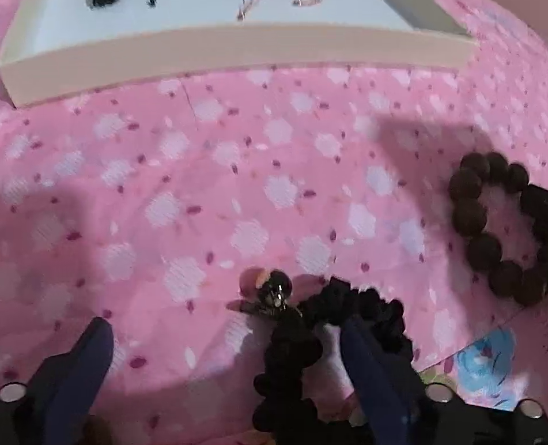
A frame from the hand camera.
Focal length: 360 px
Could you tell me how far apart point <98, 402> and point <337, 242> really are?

Approximately 111 millimeters.

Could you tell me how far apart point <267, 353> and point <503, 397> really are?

Approximately 116 millimeters.

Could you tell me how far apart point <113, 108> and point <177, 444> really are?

Approximately 158 millimeters.

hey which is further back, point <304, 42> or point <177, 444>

Point <304, 42>.

